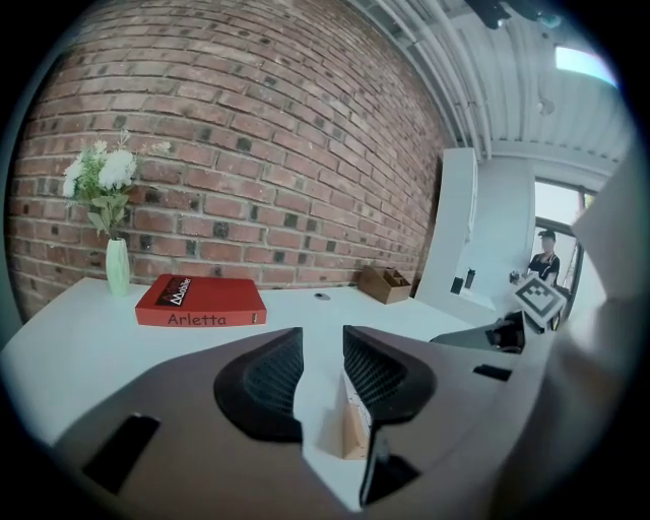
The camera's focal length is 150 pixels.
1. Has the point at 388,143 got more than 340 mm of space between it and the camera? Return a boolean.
True
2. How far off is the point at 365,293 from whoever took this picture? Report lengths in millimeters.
628 mm.
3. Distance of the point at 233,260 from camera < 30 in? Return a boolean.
True
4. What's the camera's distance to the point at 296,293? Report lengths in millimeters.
485 mm.
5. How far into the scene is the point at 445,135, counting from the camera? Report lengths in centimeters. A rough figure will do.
107 cm.
